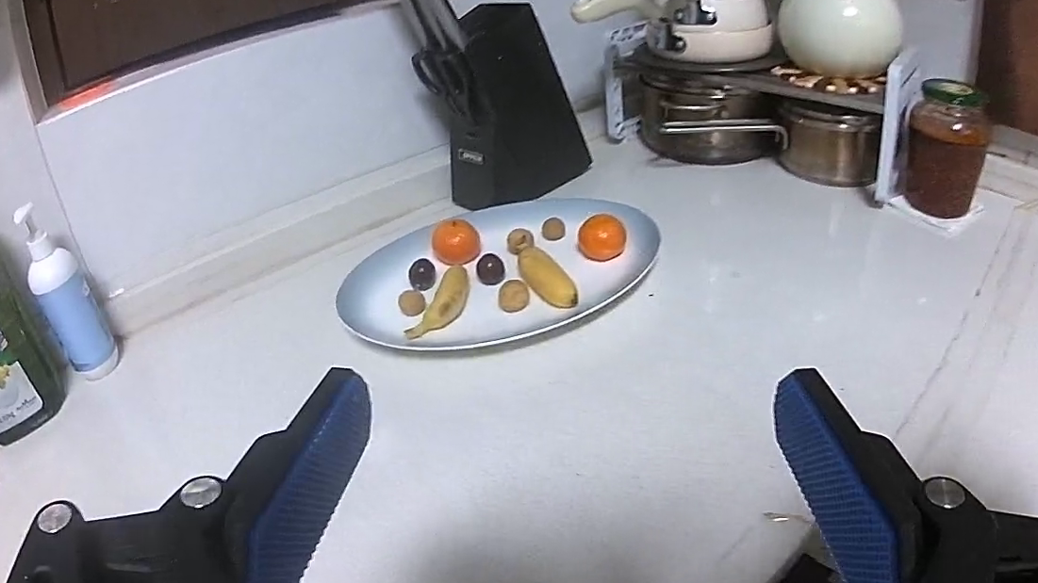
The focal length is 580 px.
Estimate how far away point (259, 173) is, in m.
0.568
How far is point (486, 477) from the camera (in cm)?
34.0
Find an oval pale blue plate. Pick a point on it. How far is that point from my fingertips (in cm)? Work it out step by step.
Where the fingertips would meet: pixel (570, 369), depth ≈ 13.1 cm
Oval pale blue plate: pixel (636, 239), depth ≈ 56.5 cm
Ahead = object depth − fingertip depth = 56.5 − 13.1 = 43.4 cm
Right of the fingertips ≈ 6.4 cm
Down from the fingertips ≈ -1.4 cm
Distance = √(ahead² + right² + down²) = √(43.4² + 6.4² + (-1.4)²) = 43.9 cm
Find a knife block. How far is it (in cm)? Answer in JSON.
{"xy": [514, 107], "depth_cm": 63.0}
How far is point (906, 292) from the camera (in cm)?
46.4
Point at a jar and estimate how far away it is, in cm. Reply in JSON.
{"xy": [945, 150], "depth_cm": 53.1}
